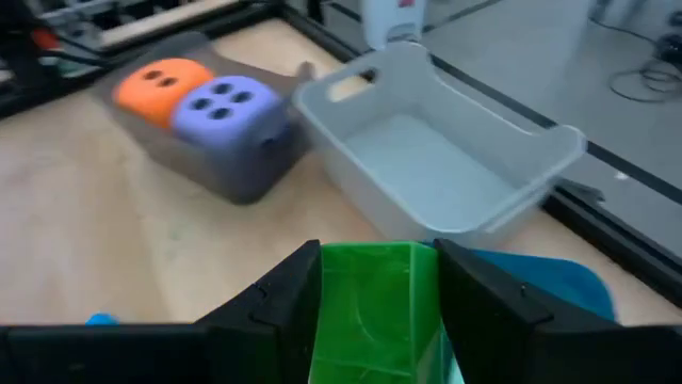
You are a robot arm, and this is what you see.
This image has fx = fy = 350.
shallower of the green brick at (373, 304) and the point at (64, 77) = The green brick at (373, 304).
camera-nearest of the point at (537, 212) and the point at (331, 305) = The point at (331, 305).
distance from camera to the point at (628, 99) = 1591 mm.
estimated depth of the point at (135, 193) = 355 mm.
